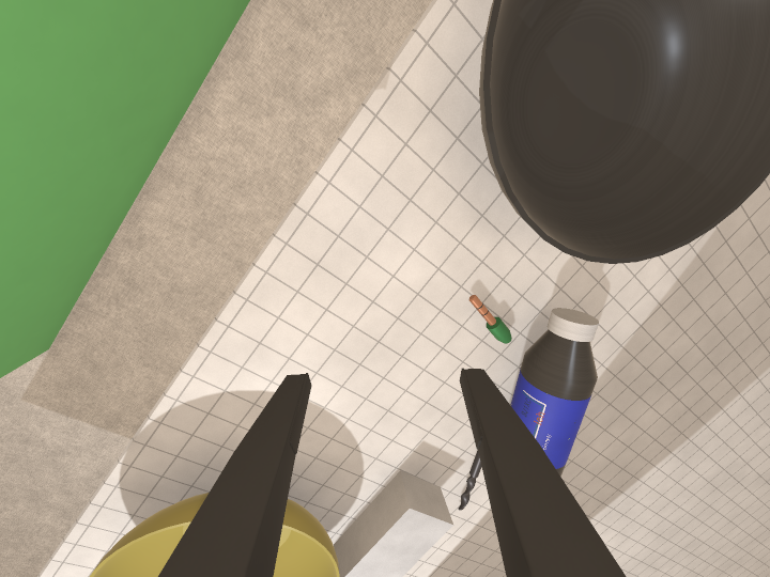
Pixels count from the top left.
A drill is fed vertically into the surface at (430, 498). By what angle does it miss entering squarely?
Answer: Around 90°.
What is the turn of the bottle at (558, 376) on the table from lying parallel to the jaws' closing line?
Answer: Around 83°.
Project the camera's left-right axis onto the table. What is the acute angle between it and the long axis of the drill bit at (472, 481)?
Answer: Around 79°.
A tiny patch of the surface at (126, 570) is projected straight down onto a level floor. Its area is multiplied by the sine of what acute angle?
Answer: Around 40°.
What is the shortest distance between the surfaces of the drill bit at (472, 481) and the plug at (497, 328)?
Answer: Around 11 cm.
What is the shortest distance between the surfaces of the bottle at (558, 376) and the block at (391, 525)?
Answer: Around 7 cm.
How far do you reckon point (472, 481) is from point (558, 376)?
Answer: Around 15 cm.
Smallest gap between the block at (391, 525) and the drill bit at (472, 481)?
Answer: Around 2 cm.
